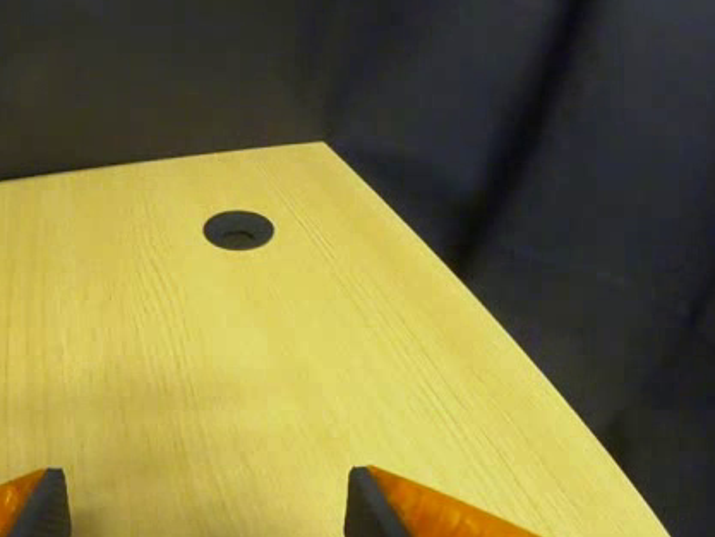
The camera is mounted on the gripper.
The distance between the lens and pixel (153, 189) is 18 inches.
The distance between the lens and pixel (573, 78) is 20 inches.
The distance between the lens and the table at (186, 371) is 12 inches.
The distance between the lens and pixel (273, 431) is 11 inches.
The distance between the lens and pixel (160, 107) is 18 inches.
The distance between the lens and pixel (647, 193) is 20 inches.
